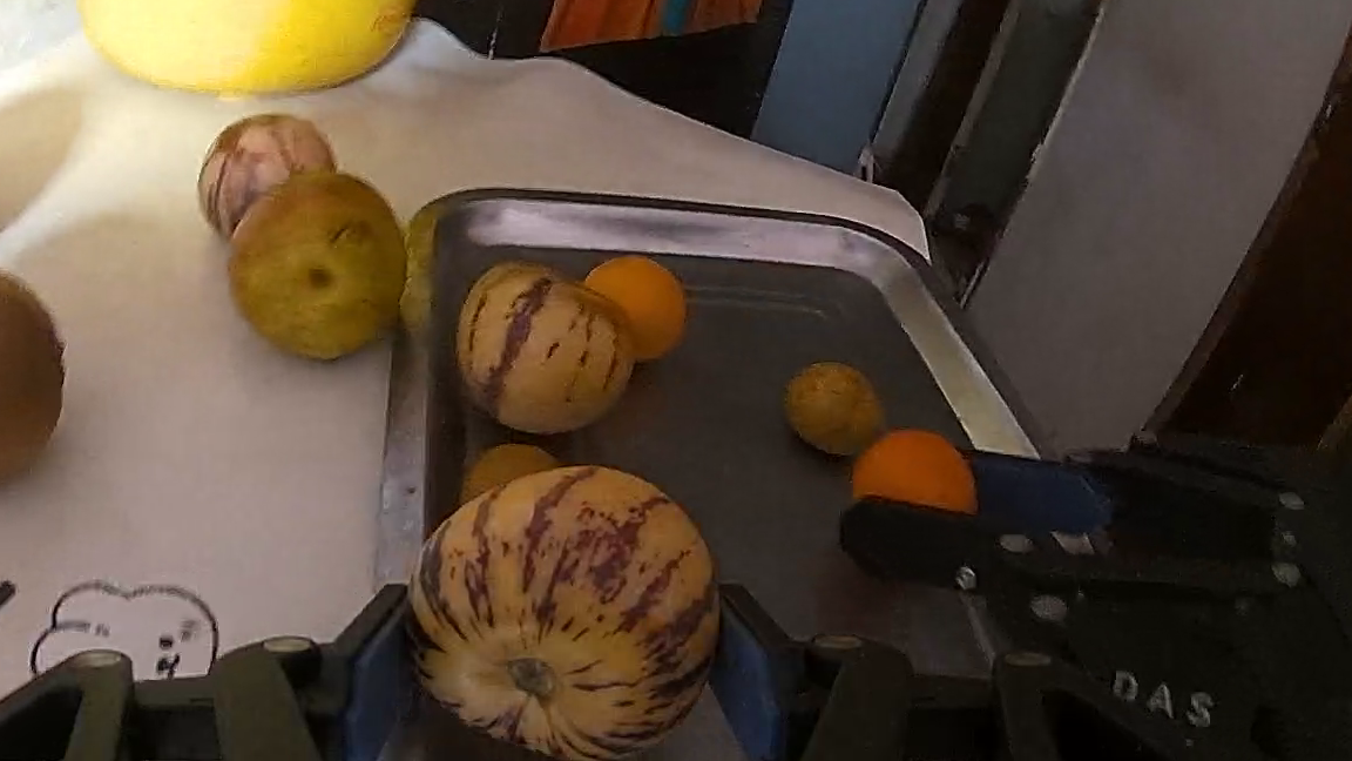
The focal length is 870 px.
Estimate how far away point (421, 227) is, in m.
0.298
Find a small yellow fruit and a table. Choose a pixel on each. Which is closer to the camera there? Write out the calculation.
Small yellow fruit: at (836, 406), depth ≈ 23.8 cm
Table: at (178, 428), depth ≈ 21.1 cm
Comparison: 21.1 < 23.8
Closer to the camera: table
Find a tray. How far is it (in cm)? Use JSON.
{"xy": [800, 251], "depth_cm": 33.6}
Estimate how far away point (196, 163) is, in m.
0.317
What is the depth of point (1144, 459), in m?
0.189
